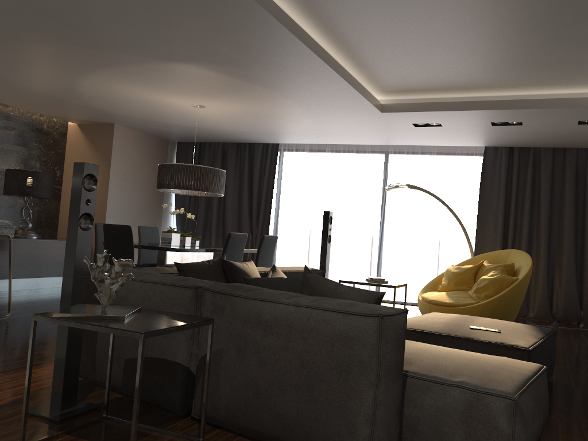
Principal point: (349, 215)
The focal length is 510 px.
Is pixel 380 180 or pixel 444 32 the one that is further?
pixel 380 180

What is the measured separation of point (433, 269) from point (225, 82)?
4.47 meters

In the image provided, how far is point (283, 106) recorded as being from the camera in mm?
6001

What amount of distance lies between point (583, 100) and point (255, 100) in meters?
3.54

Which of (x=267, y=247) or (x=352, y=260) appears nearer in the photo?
(x=267, y=247)

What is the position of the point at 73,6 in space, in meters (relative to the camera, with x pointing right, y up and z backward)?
(-1.98, 1.50, -3.62)

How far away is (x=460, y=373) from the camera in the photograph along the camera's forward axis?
90.0 inches

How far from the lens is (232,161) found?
889 centimetres

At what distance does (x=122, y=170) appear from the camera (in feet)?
26.0

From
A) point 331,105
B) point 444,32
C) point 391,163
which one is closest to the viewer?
point 444,32

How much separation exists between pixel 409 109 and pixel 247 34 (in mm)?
2460

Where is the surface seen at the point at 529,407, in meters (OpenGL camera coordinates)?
(0.78, -0.84, -2.20)

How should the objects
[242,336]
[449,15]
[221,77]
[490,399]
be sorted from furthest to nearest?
[221,77]
[449,15]
[242,336]
[490,399]

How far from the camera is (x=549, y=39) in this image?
13.3 ft

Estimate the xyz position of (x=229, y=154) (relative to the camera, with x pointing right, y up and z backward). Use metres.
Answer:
(-2.11, 1.08, -8.90)

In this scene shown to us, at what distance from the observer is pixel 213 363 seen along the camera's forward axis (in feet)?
8.02

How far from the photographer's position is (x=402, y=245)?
8199 millimetres

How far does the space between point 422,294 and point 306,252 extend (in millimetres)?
3001

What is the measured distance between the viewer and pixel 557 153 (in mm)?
7391

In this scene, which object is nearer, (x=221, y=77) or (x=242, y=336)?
(x=242, y=336)

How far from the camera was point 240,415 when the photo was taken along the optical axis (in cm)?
234

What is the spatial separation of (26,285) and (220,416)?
5788 millimetres

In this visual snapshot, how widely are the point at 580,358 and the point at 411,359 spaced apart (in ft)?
10.3
